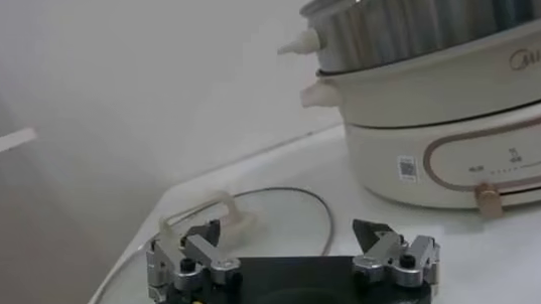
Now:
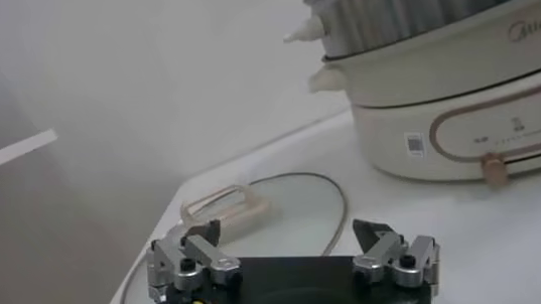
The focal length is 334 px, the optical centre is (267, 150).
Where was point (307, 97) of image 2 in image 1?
[300, 109]
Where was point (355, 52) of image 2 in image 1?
[350, 69]
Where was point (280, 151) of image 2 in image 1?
[269, 163]
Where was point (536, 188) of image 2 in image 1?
[531, 222]
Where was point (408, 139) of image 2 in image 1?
[401, 162]
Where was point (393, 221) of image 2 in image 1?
hidden
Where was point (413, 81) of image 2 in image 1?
[409, 103]
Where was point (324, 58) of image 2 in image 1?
[319, 73]
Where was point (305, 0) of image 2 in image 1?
[302, 12]
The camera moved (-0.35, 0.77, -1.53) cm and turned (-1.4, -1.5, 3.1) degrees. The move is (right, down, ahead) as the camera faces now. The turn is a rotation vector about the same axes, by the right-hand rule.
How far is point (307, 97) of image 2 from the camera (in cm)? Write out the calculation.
Same point in image 1: (300, 109)
Lens distortion: small
With the camera's turn undone = (300, 109) rotated by (1.4, 1.5, -3.1) degrees = (306, 99)
Shift in y = 99 - 97 = 2 px, too small to triangulate
Estimated depth ~ 72.5 cm
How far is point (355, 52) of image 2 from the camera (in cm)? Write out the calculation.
Same point in image 1: (350, 69)
Lens distortion: small
With the camera's turn undone = (350, 69) rotated by (1.4, 1.5, -3.1) degrees = (355, 55)
Shift in y = 55 - 52 = 3 px, too small to triangulate
Estimated depth ~ 31.5 cm
